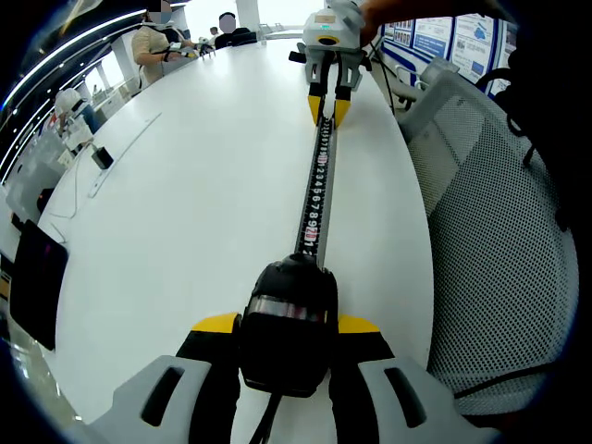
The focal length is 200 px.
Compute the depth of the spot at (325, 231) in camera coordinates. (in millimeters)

196 mm.

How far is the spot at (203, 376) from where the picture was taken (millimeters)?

49 mm.

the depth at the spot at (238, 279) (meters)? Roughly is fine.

0.18 m.

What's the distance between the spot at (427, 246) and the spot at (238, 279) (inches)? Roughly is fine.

8 in.

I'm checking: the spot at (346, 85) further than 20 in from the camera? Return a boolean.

False

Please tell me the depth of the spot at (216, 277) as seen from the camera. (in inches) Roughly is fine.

7 in.

